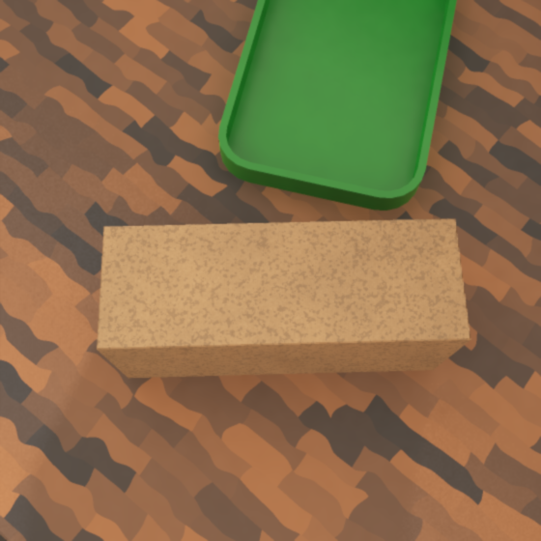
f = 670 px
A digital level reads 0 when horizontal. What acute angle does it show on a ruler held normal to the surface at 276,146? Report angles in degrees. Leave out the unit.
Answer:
90
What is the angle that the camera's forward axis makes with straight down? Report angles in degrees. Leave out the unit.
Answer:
19
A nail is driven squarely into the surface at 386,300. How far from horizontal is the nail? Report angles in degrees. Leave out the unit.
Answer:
90
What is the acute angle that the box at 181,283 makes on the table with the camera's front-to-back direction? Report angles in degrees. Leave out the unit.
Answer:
88
